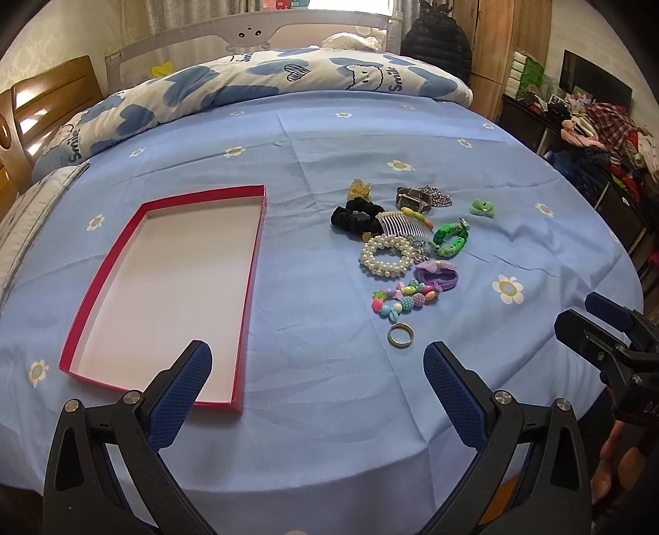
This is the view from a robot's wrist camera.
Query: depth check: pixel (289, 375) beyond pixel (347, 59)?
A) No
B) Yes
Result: A) No
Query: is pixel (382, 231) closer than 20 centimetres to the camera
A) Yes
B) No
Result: B) No
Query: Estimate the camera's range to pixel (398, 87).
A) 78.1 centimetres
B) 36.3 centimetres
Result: A) 78.1 centimetres
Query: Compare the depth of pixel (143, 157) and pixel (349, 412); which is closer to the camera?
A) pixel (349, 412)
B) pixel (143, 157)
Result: A) pixel (349, 412)
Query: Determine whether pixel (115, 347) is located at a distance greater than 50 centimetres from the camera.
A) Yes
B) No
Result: B) No
